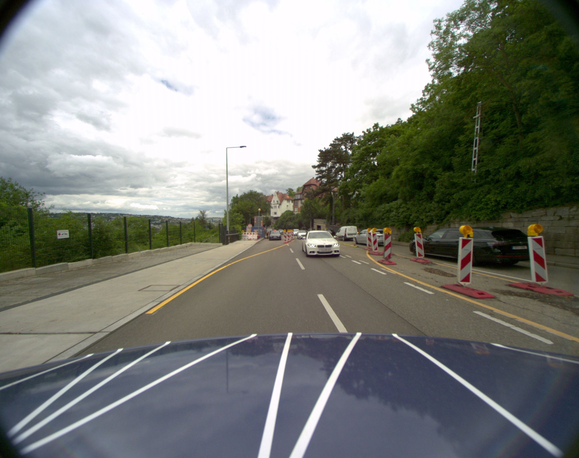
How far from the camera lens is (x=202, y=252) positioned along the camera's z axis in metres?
14.4

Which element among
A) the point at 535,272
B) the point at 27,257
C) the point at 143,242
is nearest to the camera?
the point at 535,272

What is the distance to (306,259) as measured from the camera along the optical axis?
11.0m

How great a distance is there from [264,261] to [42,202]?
17705 millimetres

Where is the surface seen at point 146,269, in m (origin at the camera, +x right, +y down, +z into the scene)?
(-6.11, 1.60, 8.61)

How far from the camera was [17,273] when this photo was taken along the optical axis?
6.60m

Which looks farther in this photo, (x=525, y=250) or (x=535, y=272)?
(x=525, y=250)

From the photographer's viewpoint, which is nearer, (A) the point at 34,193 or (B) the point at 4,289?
(B) the point at 4,289

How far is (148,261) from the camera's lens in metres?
10.5

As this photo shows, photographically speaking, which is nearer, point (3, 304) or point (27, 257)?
point (3, 304)

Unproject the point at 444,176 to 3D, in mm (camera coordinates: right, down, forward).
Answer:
(10548, -3755, 13968)

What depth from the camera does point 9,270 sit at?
640cm

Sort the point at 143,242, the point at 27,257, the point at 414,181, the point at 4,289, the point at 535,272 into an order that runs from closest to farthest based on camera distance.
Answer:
the point at 535,272, the point at 4,289, the point at 27,257, the point at 414,181, the point at 143,242

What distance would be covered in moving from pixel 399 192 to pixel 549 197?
1361 cm

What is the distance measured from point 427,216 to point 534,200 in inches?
283

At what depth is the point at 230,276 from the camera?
7467mm

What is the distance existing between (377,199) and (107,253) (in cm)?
2396

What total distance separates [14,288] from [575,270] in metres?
17.3

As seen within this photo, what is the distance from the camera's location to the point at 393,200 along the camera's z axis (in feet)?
74.9

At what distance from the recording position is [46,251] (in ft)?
25.5

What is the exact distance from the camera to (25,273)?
6.48m

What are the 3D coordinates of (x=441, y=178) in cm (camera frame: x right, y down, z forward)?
(1051, -368, 1412)

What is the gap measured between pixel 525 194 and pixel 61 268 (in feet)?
64.3
